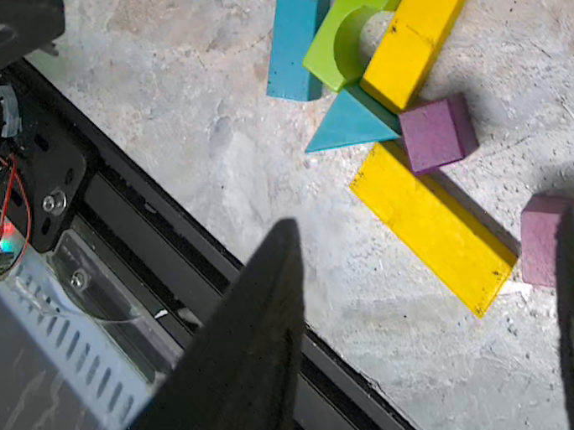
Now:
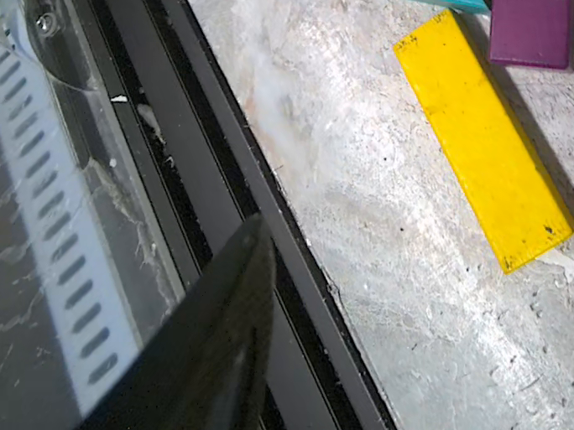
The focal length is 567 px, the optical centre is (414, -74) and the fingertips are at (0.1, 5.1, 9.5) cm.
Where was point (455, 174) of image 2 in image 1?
[423, 261]
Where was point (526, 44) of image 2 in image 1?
[434, 152]
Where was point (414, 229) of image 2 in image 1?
[413, 311]
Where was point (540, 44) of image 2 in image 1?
[443, 149]
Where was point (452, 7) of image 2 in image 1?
[378, 141]
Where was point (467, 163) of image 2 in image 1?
[428, 250]
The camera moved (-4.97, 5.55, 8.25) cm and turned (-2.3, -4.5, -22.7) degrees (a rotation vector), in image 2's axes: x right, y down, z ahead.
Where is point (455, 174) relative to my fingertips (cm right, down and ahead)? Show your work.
Match in image 1: (423, 261)
Lens distortion: small, but non-square pixels can throw off triangulation
Estimated depth ≈ 22.4 cm
Right of the camera ≈ 1.6 cm
Down from the camera ≈ 9.1 cm
Offset = (right, down, depth) - fingertips = (1.6, 9.1, 22.4) - (0.1, 5.1, 9.5) = (1.5, 4.0, 12.9) cm
Between the fingers? no
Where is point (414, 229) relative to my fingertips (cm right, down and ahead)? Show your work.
Match in image 1: (413, 311)
Lens distortion: small, but non-square pixels can throw off triangulation
Estimated depth ≈ 23.5 cm
Right of the camera ≈ 0.0 cm
Down from the camera ≈ 11.7 cm
Offset = (right, down, depth) - fingertips = (0.0, 11.7, 23.5) - (0.1, 5.1, 9.5) = (-0.1, 6.6, 14.0) cm
Between the fingers? no
